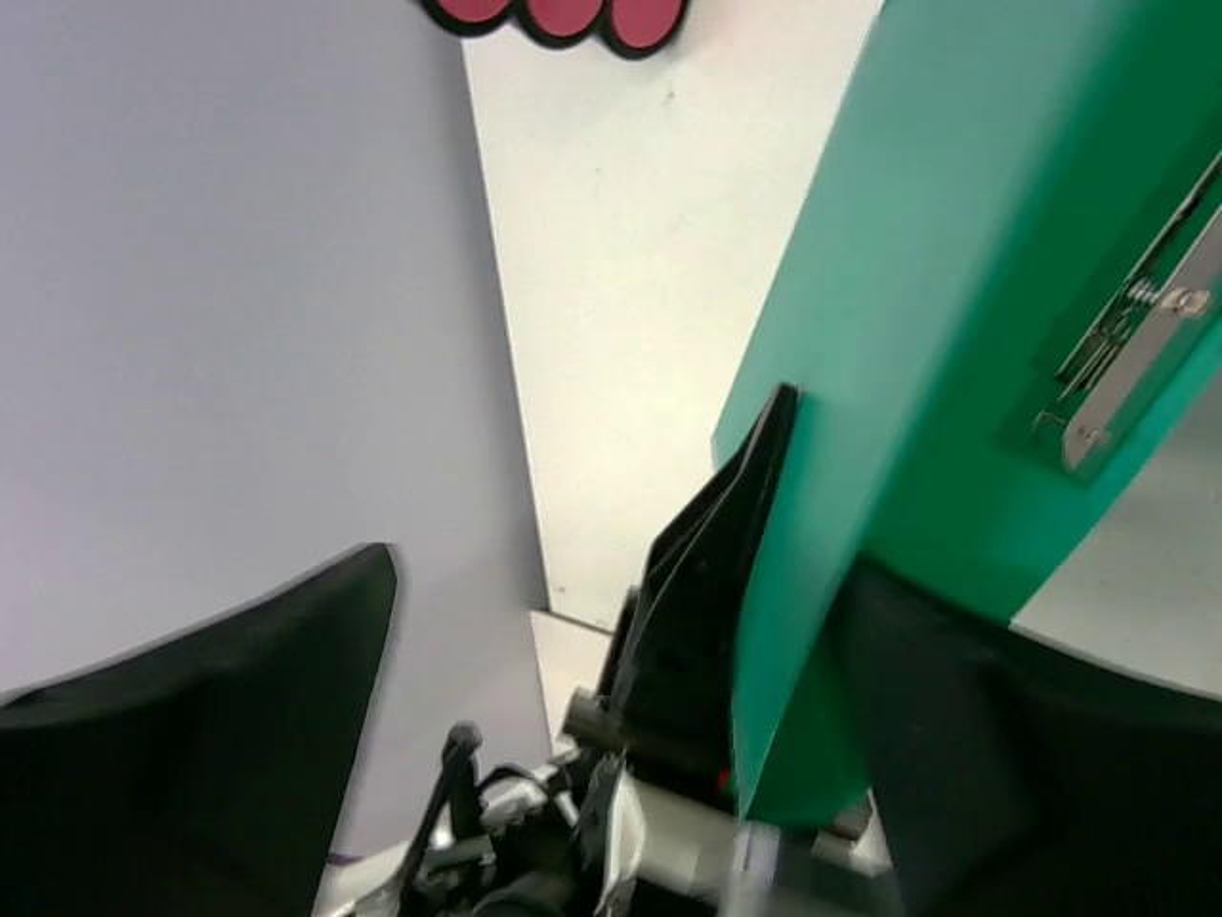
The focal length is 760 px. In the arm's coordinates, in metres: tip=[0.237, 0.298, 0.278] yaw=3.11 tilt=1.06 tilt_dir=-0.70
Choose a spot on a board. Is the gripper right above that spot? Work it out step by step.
Board: at (955, 344)
Spot straight below the gripper: (1170, 390)
Gap right in the picture ≈ 0.055 m (measured in the arm's xy plane; from this camera angle, the point appears left of the landing spot)
Gap up in the picture ≈ 0.047 m
Picture right, in the arm's axes = (cos(yaw), sin(yaw)) = (cos(3.11), sin(3.11)) = (-1.000, 0.032)
Picture up, in the arm's axes = (-sin(yaw), cos(yaw)) = (-0.032, -1.000)
Move = gap right × picture right + gap up × picture up = 0.055 × (-1.000, 0.032) + 0.047 × (-0.032, -1.000) = (-0.057, -0.045) m
Target = tip + move = (0.237, 0.298) + (-0.057, -0.045) = (0.180, 0.253) m
Length of the move = √((-0.057)² + (-0.045)²) = 0.073 m
Lined up (within 0.02 m)? 0.073 ≥ 0.02, so no
